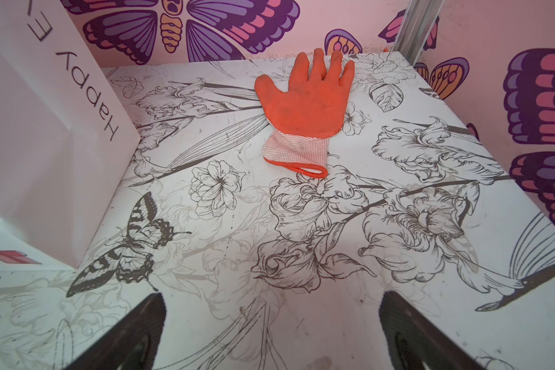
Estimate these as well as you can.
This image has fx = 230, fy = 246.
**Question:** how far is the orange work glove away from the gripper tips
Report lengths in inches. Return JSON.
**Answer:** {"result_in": 8.7}

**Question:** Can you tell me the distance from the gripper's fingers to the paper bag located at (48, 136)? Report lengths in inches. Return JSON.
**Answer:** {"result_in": 7.0}

